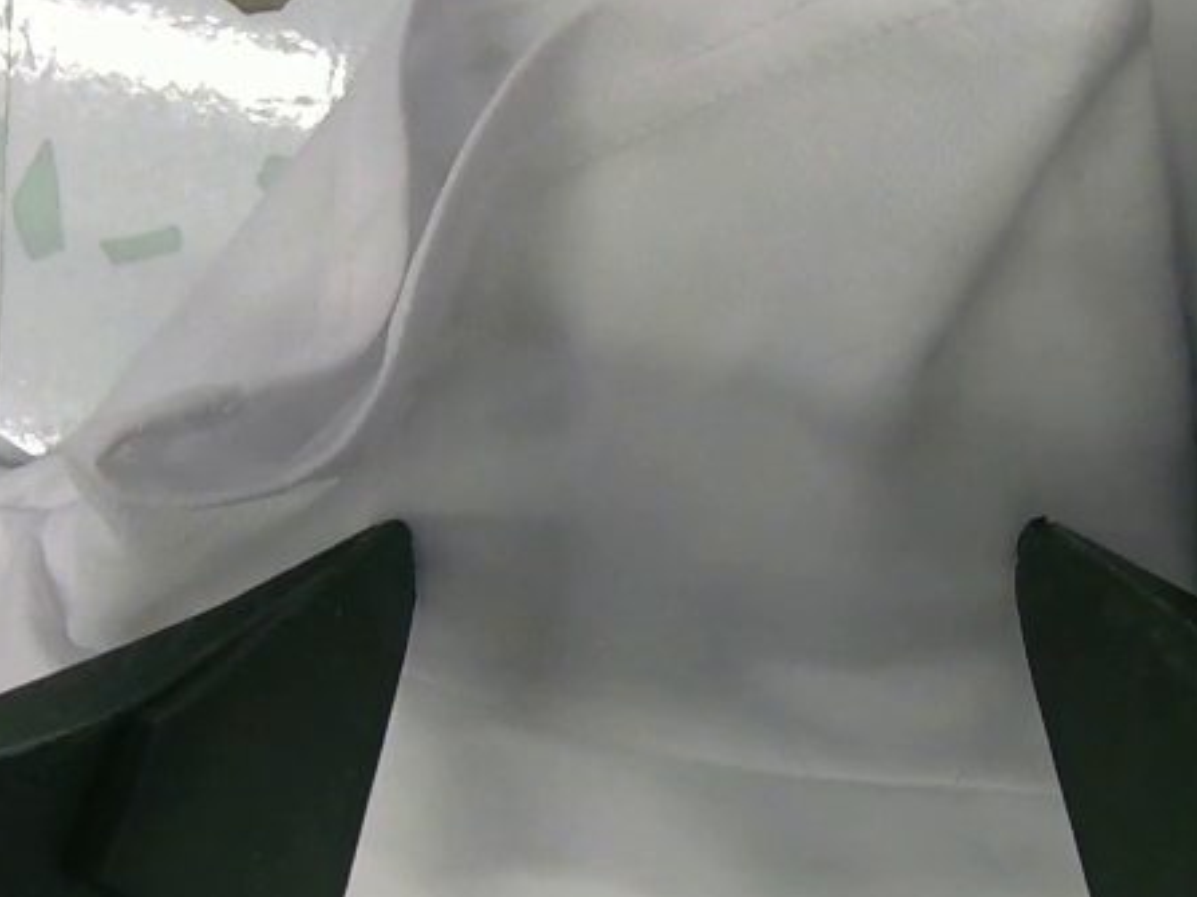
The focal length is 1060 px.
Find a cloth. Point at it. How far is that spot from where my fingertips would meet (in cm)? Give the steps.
Where the fingertips would meet: at (710, 545), depth ≈ 14.9 cm
Cloth: at (719, 269), depth ≈ 14.4 cm
Ahead = object depth - fingertip depth = 14.4 - 14.9 = -0.5 cm
Right of the fingertips ≈ 0.1 cm
Down from the fingertips ≈ -3.8 cm
Straight-line distance = sqrt(ahead^2 + right^2 + down^2) = sqrt((-0.5)^2 + 0.1^2 + (-3.8)^2) = 3.8 cm
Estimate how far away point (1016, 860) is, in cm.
17.1
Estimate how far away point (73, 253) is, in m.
0.139
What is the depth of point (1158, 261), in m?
0.145
